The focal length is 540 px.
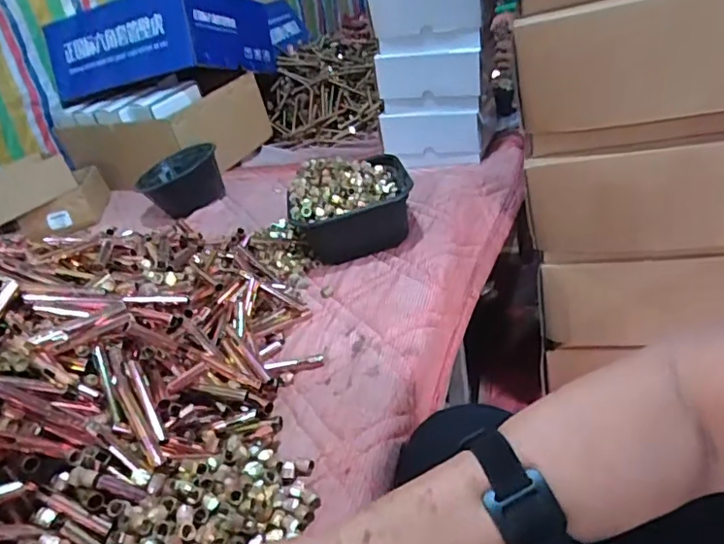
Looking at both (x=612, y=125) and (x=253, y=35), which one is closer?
(x=612, y=125)

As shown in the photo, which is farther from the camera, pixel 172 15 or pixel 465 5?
pixel 172 15

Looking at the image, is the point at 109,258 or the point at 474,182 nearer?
the point at 109,258

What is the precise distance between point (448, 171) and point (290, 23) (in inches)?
33.90

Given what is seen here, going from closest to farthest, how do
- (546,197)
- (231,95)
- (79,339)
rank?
1. (79,339)
2. (546,197)
3. (231,95)

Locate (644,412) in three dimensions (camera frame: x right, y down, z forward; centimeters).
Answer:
(16.1, 8.0, 31.0)

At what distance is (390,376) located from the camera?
0.520 metres

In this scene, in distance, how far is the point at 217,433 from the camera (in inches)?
19.57

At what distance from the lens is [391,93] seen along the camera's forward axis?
35.61 inches

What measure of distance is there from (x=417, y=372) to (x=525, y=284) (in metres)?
0.693

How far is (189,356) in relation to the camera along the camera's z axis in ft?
1.752

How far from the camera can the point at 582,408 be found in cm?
31.9

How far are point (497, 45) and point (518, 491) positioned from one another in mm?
1175

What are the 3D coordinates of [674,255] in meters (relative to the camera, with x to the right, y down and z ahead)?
(0.441, -0.023, 0.768)

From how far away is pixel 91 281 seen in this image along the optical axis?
0.551 meters

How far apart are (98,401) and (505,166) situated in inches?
27.16

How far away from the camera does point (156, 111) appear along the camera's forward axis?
3.349 ft

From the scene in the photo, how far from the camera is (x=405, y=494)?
304 millimetres

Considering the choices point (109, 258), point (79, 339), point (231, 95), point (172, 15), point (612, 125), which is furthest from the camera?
point (231, 95)

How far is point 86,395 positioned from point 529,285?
0.924m

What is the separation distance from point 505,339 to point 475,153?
50.1cm

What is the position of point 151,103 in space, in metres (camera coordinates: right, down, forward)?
(-0.393, -0.315, 1.020)

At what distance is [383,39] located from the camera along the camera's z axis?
2.805ft
